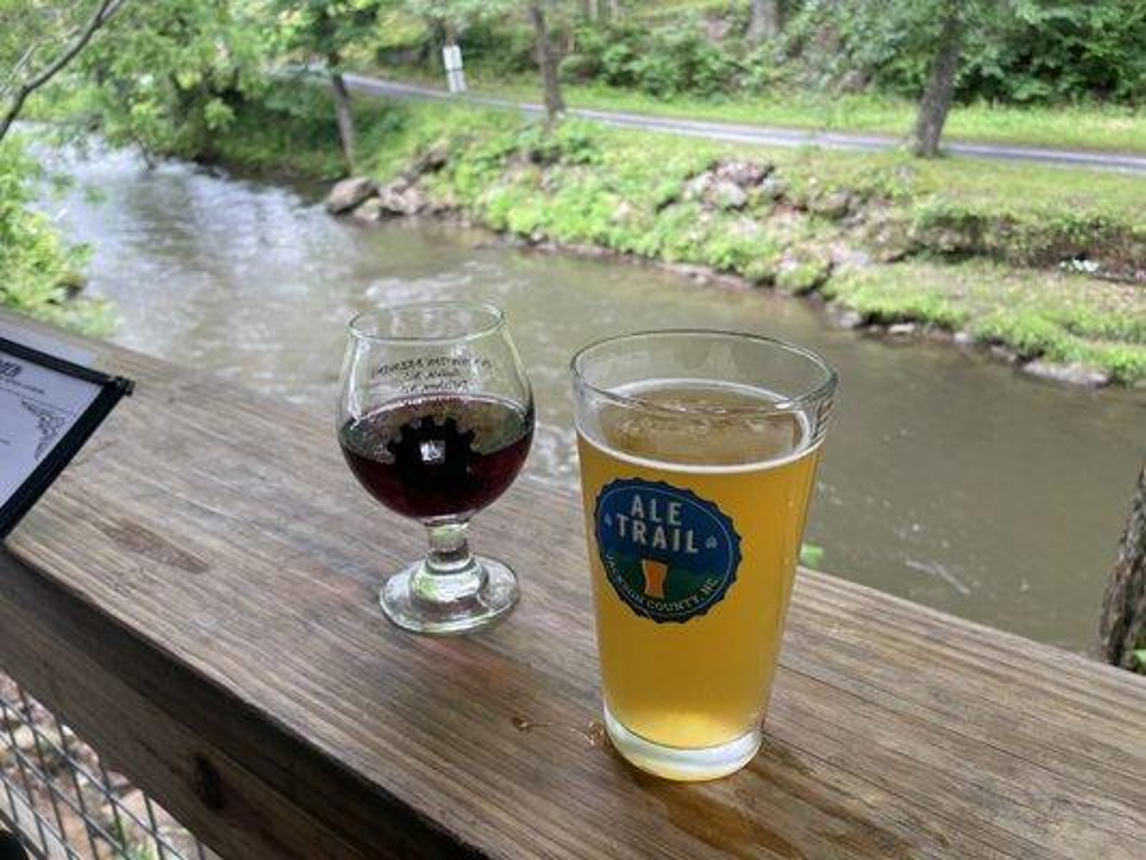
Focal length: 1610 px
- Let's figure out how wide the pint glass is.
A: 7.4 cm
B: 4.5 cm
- A
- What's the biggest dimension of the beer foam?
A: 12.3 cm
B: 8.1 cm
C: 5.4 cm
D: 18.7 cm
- B
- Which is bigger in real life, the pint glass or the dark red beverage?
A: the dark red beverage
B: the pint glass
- B
